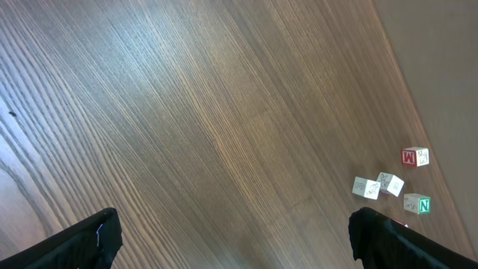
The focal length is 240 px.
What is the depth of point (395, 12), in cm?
41.8
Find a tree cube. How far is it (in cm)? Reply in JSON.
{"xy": [366, 189], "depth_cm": 40.9}
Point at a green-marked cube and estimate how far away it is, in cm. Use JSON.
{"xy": [417, 202], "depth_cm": 44.8}
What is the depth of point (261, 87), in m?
0.381
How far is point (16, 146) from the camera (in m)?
0.290
